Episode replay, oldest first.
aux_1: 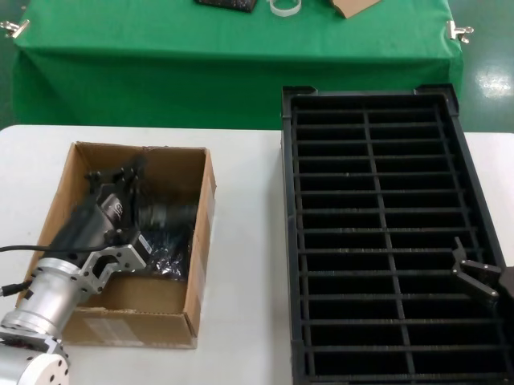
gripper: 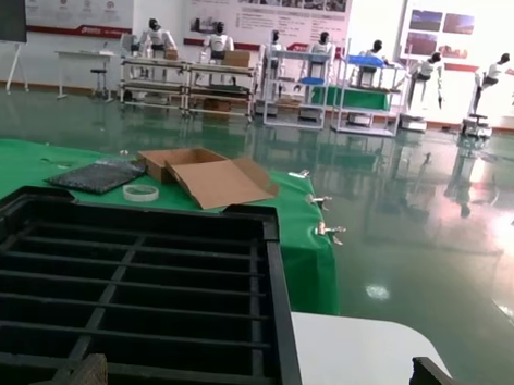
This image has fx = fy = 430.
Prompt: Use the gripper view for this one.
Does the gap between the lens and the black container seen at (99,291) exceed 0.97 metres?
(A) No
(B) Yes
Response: (A)

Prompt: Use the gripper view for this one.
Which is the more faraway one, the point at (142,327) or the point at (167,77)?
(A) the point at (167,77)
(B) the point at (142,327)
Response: (A)

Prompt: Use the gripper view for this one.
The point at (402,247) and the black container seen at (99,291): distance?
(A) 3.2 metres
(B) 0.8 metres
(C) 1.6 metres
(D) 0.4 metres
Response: (A)

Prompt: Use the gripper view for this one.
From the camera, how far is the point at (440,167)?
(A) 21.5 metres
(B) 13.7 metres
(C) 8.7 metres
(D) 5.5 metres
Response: (D)

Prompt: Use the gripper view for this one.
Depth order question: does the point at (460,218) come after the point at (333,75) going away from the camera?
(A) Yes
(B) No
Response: (B)

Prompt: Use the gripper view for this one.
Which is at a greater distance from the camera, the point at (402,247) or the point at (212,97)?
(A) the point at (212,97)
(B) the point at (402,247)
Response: (A)

